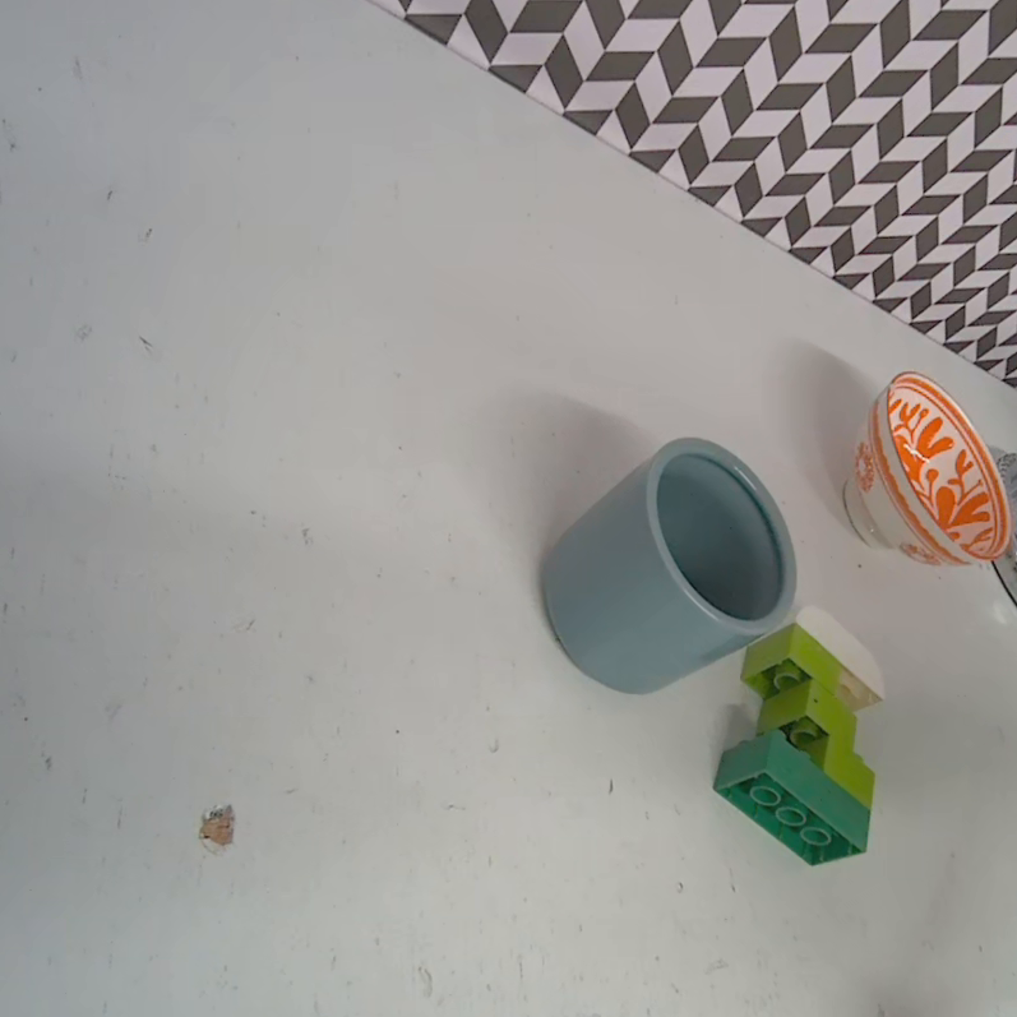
Question: Can you estimate how wide the grey-blue cup actually is, in centimetres?
Answer: 7.1 centimeters

Question: Measure the grey-blue cup for me, longest side. Give it in centimetres.
Answer: 10.3 centimeters

